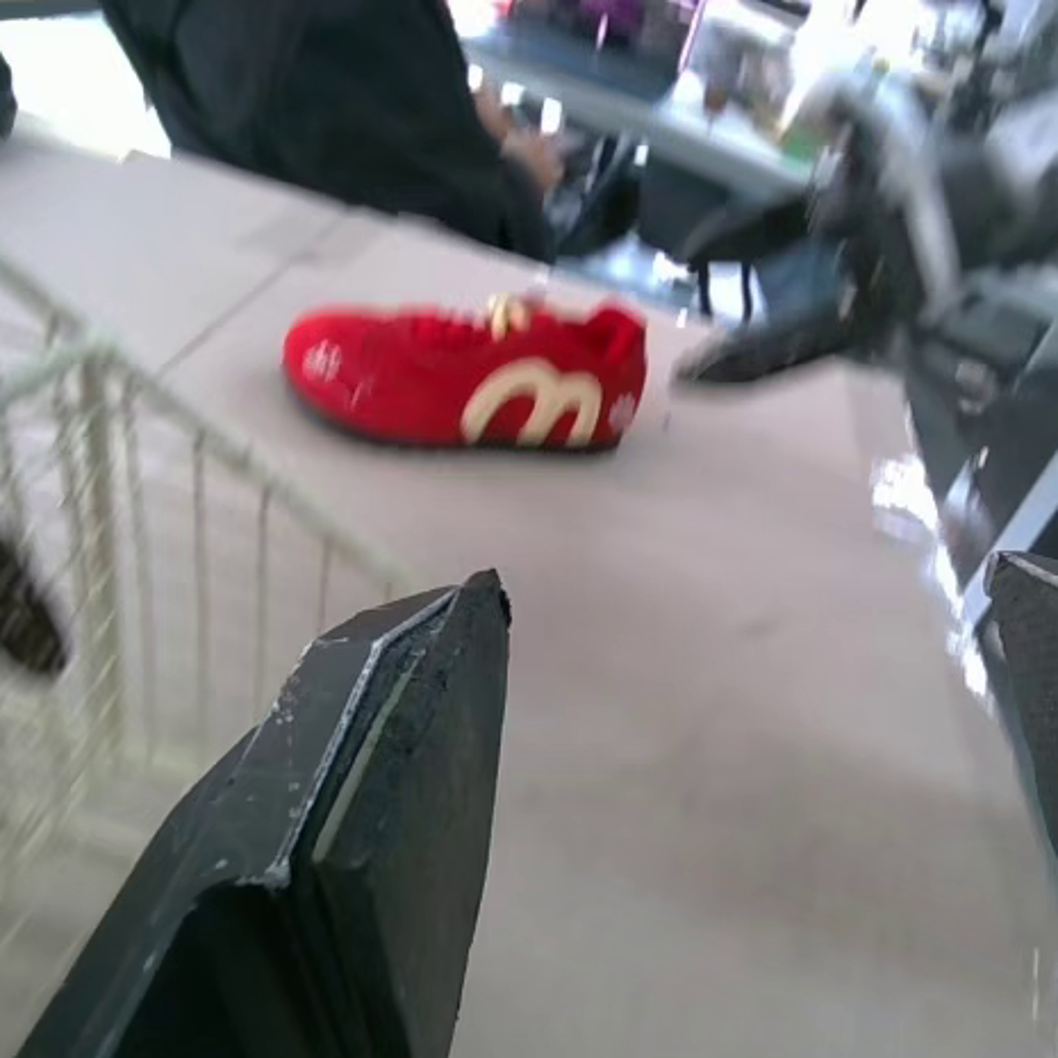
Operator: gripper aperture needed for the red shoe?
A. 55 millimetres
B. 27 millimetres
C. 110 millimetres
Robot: A. 55 millimetres
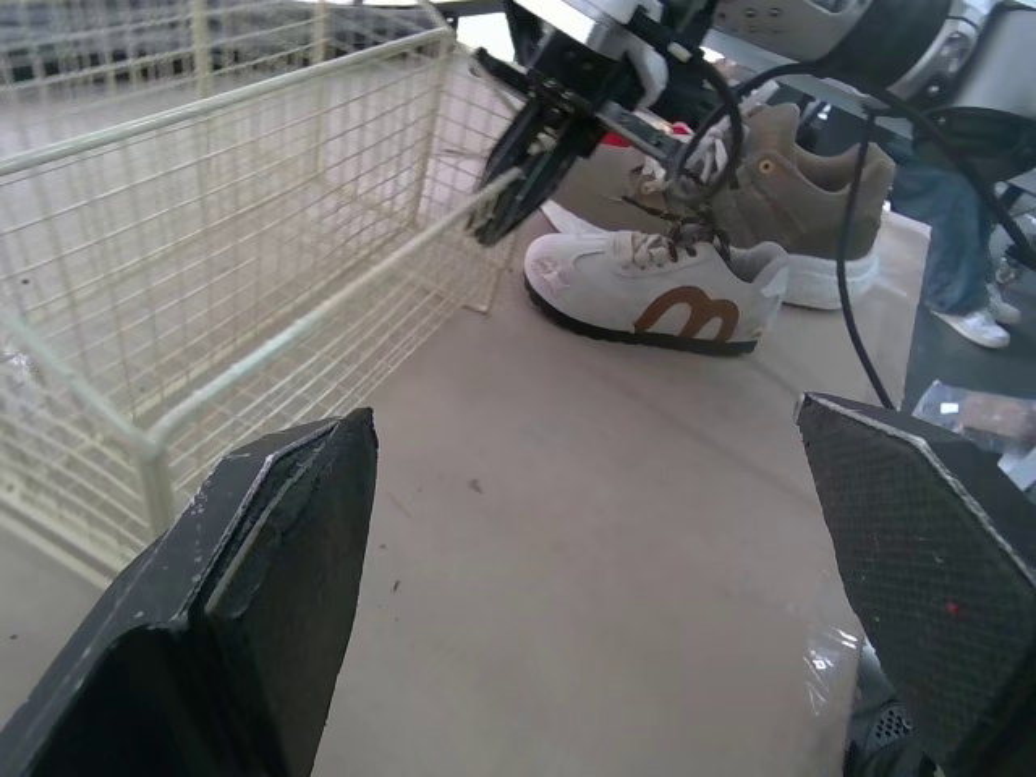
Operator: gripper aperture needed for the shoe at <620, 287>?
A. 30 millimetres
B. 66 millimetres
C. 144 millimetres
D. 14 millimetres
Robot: B. 66 millimetres
